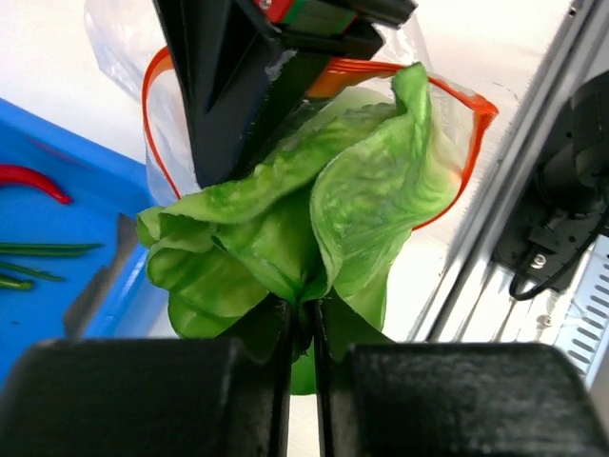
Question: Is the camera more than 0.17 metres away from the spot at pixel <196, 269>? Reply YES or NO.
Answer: NO

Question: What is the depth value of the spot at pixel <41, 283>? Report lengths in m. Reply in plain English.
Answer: From where the picture was taken, the spot at pixel <41, 283> is about 0.382 metres away.

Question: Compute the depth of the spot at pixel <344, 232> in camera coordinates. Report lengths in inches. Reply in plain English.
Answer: The distance from the camera to the spot at pixel <344, 232> is 4.3 inches.

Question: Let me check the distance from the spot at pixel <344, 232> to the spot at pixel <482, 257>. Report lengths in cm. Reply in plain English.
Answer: The Euclidean distance from the spot at pixel <344, 232> to the spot at pixel <482, 257> measures 29.4 centimetres.

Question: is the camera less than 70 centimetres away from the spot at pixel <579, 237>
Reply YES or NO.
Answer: YES

